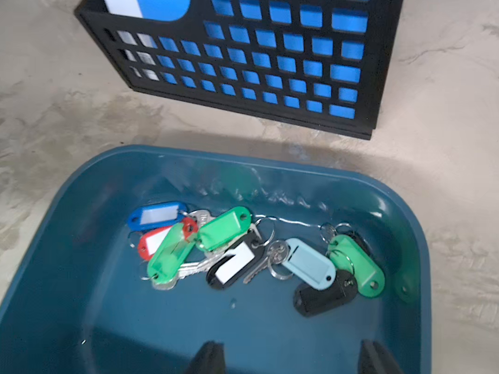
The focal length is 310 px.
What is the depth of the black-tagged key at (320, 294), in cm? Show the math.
Actual span ≈ 5.0 cm
Opposite edges: (293, 304), (356, 282)
Apparent span = √((356 - 293)² + (304 - 282)²) = 67 px
Depth = focal length × actual span / apparent span = 310 × 5.0 / 67 = 23.1 cm
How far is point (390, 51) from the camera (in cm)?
20.5
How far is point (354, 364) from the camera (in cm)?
21.6
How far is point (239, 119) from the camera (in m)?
0.314
